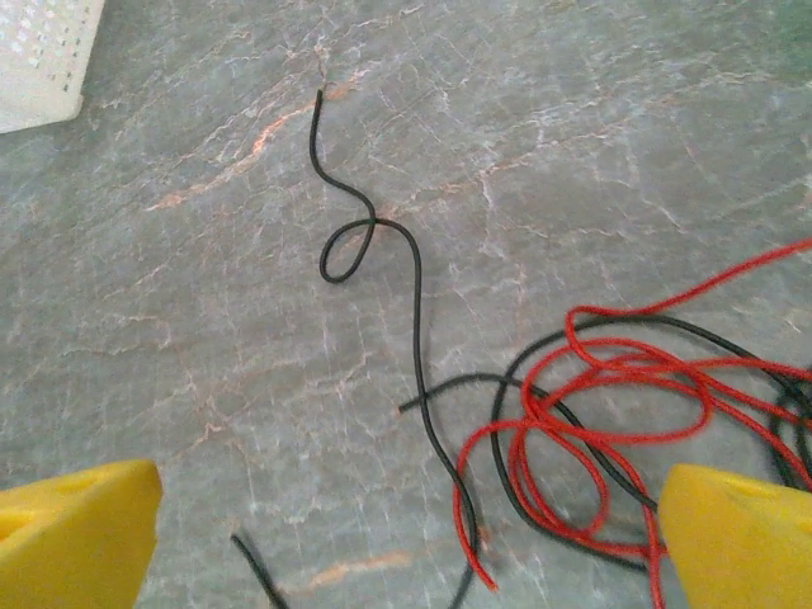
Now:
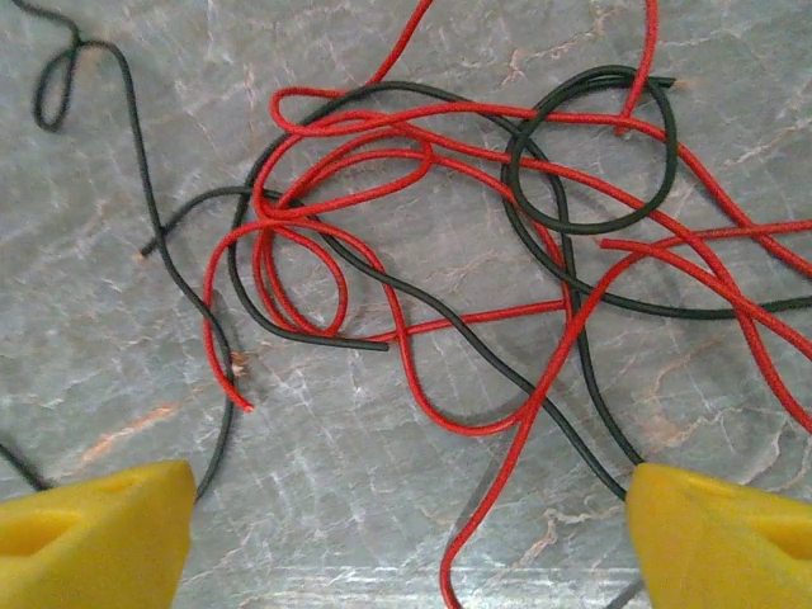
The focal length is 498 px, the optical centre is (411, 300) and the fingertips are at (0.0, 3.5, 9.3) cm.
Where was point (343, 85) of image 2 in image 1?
[612, 303]
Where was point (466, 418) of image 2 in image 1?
out of view
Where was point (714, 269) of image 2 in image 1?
out of view
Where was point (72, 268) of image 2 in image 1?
[331, 404]
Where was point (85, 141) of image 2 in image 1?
[360, 297]
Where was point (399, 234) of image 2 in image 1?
[656, 453]
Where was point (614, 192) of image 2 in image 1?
out of view
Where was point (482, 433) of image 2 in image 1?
out of view
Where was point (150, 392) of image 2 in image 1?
[387, 537]
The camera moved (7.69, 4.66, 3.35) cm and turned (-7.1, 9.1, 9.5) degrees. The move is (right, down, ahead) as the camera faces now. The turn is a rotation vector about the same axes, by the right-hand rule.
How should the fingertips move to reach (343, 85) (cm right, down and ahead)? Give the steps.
Match in image 1: (612, 303)
Lens distortion: small
With the camera's turn undone = (612, 303) rotated by (7.1, -9.1, -9.5) degrees = (520, 217)
Shift in x = 520 − 343 = 177 px
Pixels from centre = 520 − 411 = 109 px
Depth = (focal length × move right − pixels from centre × move ahead) ÷ shift = (498 × 7.69 − 109 × 3.35) ÷ 177 = (3829.62 − 365.15) ÷ 177 = 3464.47 ÷ 177 = 19.6 cm
Right of the camera = (x − centre x) × depth ÷ focal length = (343 − 411) × 19.6 ÷ 498 = -2.7 cm
Down from the camera = (y − centre y) × depth ÷ focal length = (85 − 300) × 19.6 ÷ 498 = -8.5 cm
Offset = (right, down, depth) − fingertips = (-2.7, -8.5, 19.6) − (0.0, 3.5, 9.3) = (-2.7, -12.0, 10.3) cm
Between the fingers? no
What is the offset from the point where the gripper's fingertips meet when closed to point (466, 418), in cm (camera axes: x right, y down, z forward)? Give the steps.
Match in image 1: out of view, so can't triangulate
Estimated depth ≈ 17.5 cm
Right of the camera = (x − centre x) × depth ÷ focal length = (466 − 411) × 17.5 ÷ 498 = 1.9 cm
Down from the camera = (y − centre y) × depth ÷ focal length = (418 − 300) × 17.5 ÷ 498 = 4.1 cm
Offset = (right, down, depth) − fingertips = (1.9, 4.1, 17.5) − (0.0, 3.5, 9.3) = (1.9, 0.6, 8.2) cm
Between the fingers? no
